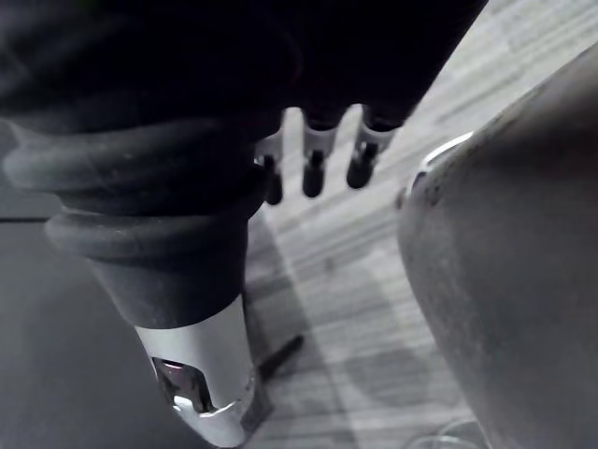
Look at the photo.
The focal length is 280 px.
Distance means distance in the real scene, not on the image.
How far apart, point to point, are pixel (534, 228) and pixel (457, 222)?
Around 1.4 in.
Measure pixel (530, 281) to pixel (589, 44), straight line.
Straight line: 22.2 in.
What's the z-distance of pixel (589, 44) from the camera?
15.8 in, roughly.
